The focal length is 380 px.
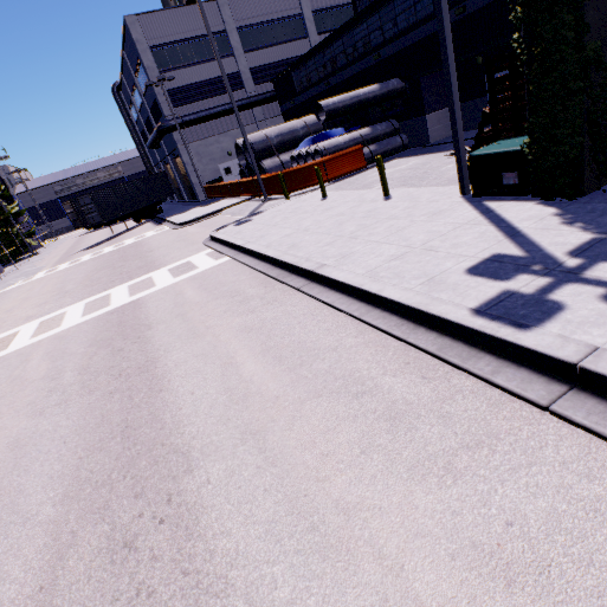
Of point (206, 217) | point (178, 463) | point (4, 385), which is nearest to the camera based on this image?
point (178, 463)

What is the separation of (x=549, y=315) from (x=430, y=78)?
21.1 meters

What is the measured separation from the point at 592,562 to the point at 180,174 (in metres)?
45.0

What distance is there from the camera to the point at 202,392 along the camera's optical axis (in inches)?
206

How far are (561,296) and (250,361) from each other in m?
4.04

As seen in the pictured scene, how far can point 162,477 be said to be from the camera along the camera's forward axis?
3.94m

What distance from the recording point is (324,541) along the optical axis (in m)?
2.78

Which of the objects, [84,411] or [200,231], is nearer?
[84,411]

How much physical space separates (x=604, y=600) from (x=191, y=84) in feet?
132

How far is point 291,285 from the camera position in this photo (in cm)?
784

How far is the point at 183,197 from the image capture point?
143 ft

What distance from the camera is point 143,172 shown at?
75.7 metres

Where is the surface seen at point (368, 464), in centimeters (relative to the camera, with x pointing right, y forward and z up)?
(57, 329, -141)

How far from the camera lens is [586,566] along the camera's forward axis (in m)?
2.17

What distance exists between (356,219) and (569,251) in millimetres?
5929

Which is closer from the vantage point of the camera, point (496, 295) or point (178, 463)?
point (178, 463)

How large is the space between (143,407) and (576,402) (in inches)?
200

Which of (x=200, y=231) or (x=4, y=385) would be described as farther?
(x=200, y=231)

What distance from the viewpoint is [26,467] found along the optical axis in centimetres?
487

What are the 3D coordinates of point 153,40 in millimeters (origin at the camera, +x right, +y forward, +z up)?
(-12577, 32198, 21973)

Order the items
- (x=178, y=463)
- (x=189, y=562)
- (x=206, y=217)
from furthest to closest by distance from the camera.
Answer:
(x=206, y=217) > (x=178, y=463) > (x=189, y=562)

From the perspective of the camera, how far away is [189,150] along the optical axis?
115 feet

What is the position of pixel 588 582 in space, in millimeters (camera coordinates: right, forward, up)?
(1611, 2098, -1578)
